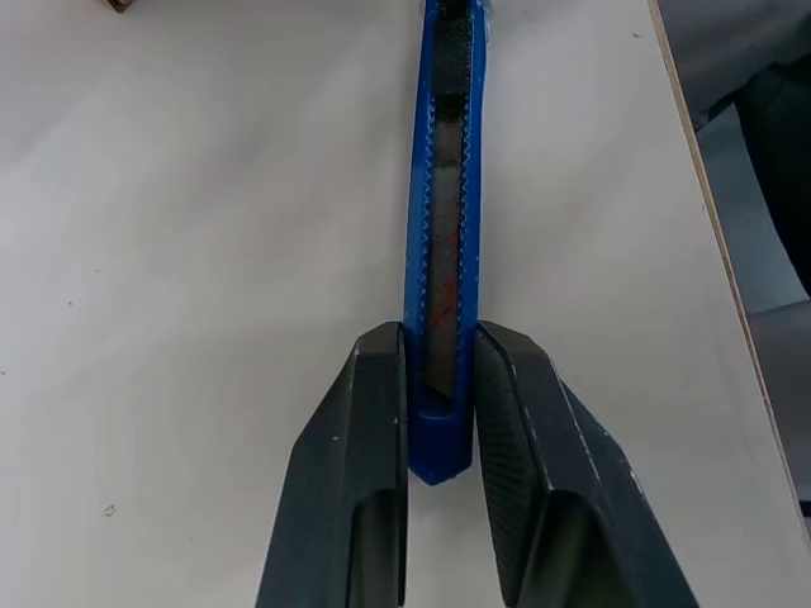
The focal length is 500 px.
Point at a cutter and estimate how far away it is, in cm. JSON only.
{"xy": [441, 252], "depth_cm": 10.0}
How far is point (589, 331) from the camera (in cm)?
10.3
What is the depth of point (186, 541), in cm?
10.0
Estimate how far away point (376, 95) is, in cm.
11.8
